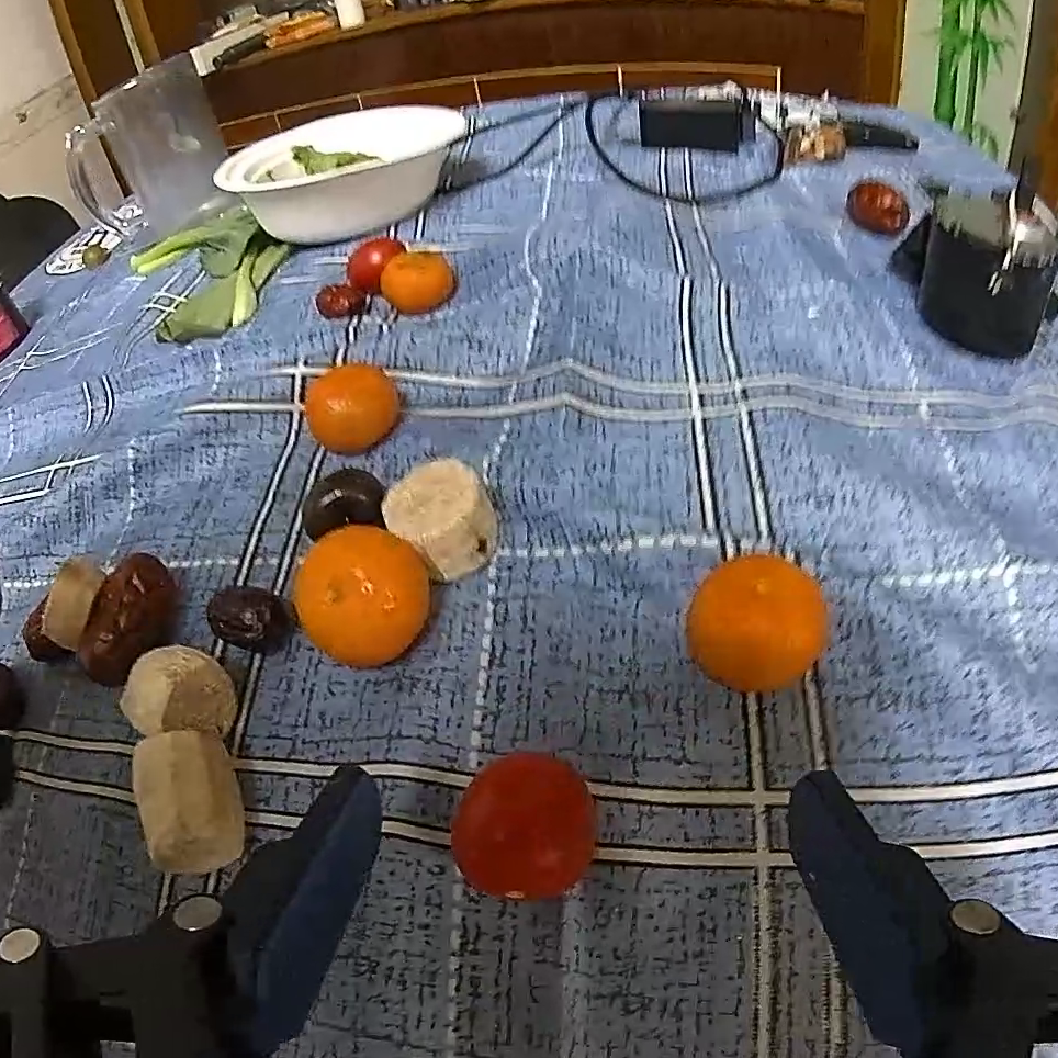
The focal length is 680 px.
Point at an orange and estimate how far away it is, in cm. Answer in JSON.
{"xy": [758, 619], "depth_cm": 14.9}
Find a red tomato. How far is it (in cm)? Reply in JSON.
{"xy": [527, 818], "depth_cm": 12.8}
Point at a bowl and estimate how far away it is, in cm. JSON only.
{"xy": [302, 209], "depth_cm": 29.8}
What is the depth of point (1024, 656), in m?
0.16
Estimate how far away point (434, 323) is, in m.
0.27
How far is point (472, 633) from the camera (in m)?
0.18
